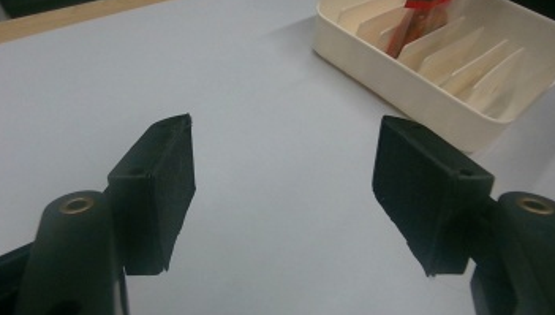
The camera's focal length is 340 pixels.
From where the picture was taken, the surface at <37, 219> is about 9 inches away.
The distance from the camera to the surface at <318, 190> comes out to 11 inches.
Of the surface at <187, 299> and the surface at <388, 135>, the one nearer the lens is the surface at <388, 135>.
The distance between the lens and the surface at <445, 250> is 3 inches.
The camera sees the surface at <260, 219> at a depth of 10 inches.
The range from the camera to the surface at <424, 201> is 3 inches.
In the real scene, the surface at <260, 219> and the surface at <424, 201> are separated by 7 inches, point to point.
